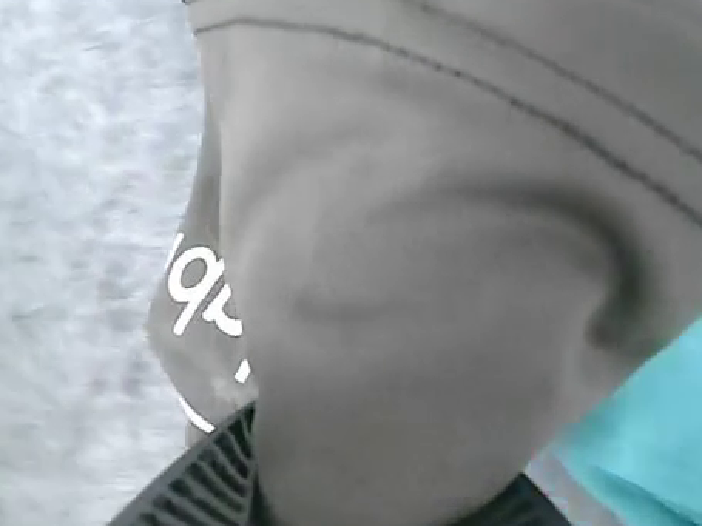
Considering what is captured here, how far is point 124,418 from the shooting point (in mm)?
262

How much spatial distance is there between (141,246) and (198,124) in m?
0.049

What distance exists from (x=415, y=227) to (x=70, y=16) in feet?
0.731

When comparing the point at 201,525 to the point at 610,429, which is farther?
the point at 610,429

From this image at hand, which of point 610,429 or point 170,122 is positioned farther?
point 170,122

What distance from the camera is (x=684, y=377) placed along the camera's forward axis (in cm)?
19.7

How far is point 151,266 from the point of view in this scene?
0.850 feet

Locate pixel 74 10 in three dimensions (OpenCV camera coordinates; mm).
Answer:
(-98, -89, 260)

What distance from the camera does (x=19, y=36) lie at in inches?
10.36

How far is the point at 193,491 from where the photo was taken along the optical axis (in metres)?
0.098

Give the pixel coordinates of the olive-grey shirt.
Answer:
(474, 238)

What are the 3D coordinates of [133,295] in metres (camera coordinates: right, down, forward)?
(-0.079, 0.012, 0.260)

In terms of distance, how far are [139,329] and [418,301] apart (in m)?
0.195

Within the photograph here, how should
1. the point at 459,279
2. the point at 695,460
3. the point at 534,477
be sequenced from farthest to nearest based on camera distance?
the point at 534,477, the point at 695,460, the point at 459,279

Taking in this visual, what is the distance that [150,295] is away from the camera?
0.850 feet

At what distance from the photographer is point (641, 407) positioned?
0.656 feet

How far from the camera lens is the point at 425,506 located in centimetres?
9.5

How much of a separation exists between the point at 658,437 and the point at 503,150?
151 mm
